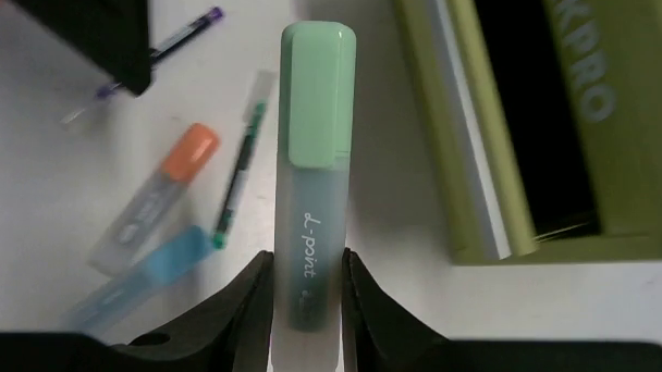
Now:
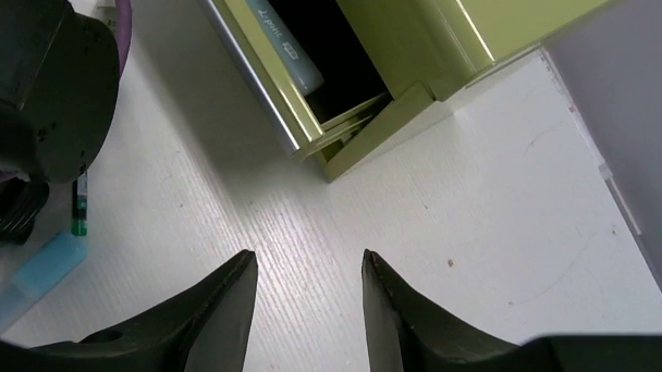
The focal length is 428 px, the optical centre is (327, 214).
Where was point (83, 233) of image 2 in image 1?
[223, 242]
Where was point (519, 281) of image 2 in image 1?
out of view
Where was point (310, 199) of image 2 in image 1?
[432, 274]
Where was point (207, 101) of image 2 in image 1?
[366, 149]
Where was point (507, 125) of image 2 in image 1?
hidden
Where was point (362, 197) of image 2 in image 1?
[478, 286]
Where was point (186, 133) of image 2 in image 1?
hidden
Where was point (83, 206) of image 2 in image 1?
[230, 217]
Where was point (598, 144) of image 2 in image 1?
out of view
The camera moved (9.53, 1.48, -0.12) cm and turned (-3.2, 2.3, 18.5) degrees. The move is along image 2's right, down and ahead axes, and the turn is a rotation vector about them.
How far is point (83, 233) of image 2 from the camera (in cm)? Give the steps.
Match in image 1: (223, 242)
Lens distortion: small
Corrected for the turn = (223, 242) rotated by (3.2, -2.3, -18.5) degrees = (216, 253)
Shift in x = 216 − 83 = 133 px
Pixels from centre = 216 − 327 = -111 px
Depth = (focal length × move right − pixels from centre × move ahead) ÷ shift = (428 × 9.53 − (-111) × (-0.12)) ÷ 133 = (4078.84 − 13.32) ÷ 133 = 4065.52 ÷ 133 = 30.6 cm
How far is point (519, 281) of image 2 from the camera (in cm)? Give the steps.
Match in image 1: out of view, so can't triangulate
Depth ≈ 40.8 cm
